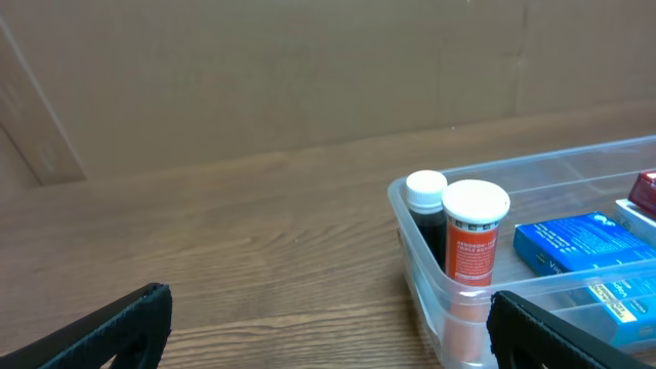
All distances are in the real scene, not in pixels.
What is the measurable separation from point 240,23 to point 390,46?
0.787ft

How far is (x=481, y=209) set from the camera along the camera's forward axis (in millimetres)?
167

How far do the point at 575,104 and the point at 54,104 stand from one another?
91.8 centimetres

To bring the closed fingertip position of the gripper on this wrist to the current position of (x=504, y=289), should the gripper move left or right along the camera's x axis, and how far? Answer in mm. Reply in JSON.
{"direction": "right", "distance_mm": 92}

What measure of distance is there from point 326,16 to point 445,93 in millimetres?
244

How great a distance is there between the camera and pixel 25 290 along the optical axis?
0.369 meters

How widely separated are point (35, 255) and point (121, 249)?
123 millimetres

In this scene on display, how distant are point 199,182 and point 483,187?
474 mm

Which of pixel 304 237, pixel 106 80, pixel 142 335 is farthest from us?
pixel 106 80

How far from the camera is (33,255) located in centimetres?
42.8

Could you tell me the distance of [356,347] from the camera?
0.259 meters

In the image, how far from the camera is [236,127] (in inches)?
23.11

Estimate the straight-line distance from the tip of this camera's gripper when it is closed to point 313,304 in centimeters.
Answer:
21.9

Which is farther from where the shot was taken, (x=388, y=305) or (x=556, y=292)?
(x=388, y=305)

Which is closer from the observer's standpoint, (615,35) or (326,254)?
(326,254)

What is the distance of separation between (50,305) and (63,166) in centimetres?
35.9

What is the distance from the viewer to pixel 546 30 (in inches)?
21.74

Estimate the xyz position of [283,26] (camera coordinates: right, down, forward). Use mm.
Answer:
(-73, -249, 517)

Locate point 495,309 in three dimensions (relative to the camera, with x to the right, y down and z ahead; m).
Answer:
(0.047, 0.035, 0.093)

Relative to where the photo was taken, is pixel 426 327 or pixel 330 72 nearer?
pixel 426 327

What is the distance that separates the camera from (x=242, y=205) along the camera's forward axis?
0.468 meters

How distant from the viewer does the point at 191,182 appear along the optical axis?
0.553 m

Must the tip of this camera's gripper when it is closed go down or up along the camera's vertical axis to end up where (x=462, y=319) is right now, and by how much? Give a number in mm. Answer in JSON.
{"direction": "down", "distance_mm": 42}

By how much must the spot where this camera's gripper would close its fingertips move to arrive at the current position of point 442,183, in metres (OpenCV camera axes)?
(0.081, -0.035, 0.141)

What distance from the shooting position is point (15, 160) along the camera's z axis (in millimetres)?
587

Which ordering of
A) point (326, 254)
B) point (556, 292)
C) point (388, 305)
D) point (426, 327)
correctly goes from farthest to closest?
point (326, 254) → point (388, 305) → point (426, 327) → point (556, 292)

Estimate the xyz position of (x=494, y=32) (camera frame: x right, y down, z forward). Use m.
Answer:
(0.273, -0.255, 0.547)
